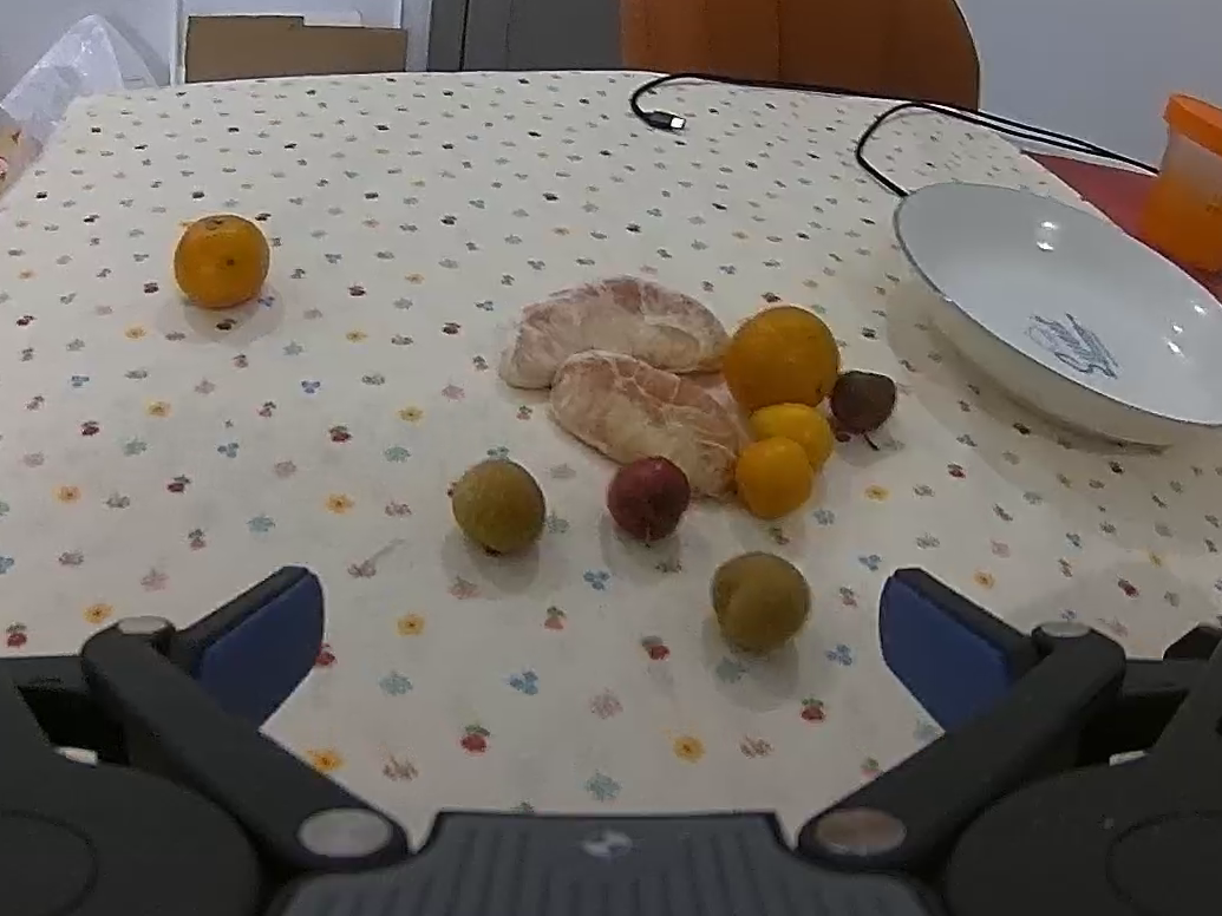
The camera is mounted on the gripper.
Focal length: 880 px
Question: Does the dark fruit at (649, 494) have a width larger than 0.05 m? Answer yes or no.
Answer: no

Question: Is the round brownish-green fruit at (498, 504) or is the orange at (223, 254) the farther one from the camera?
Answer: the orange

Question: Jaw opening for the round brownish-green fruit at (498, 504)? [m]
Answer: 0.025 m

